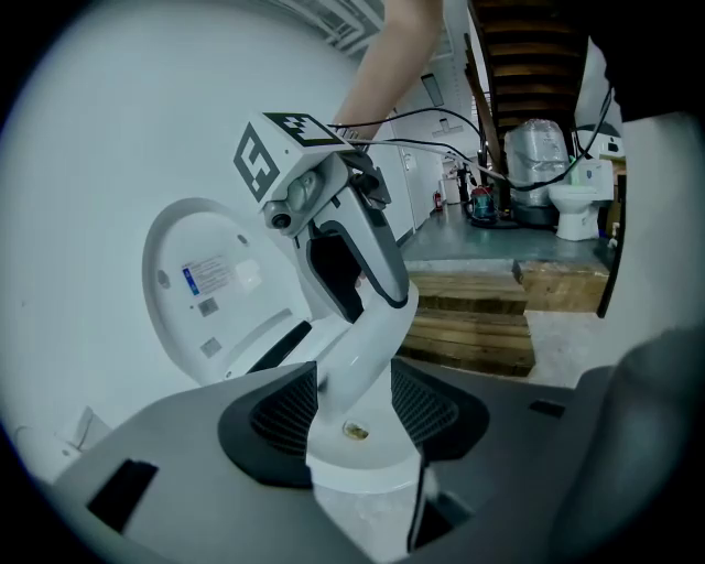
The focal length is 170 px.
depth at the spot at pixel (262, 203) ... 126mm
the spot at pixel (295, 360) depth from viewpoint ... 441mm
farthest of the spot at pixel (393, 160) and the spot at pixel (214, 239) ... the spot at pixel (393, 160)
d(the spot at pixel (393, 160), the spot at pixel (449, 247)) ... 1174mm
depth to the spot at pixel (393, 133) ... 1636mm
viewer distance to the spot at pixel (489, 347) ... 629mm
